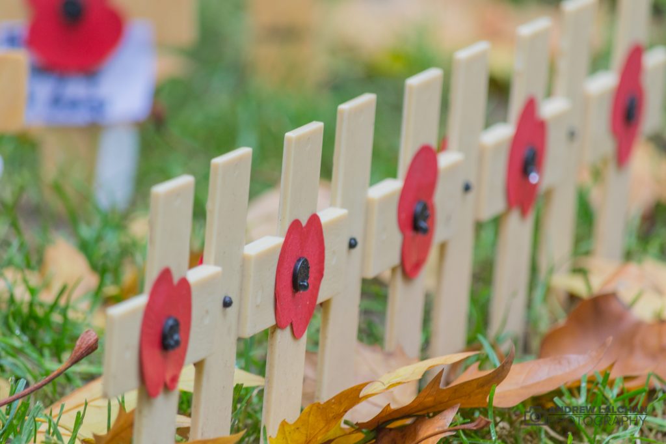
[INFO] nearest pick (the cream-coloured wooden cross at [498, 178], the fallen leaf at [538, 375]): The fallen leaf.
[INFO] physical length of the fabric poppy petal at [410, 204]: 4.8 cm.
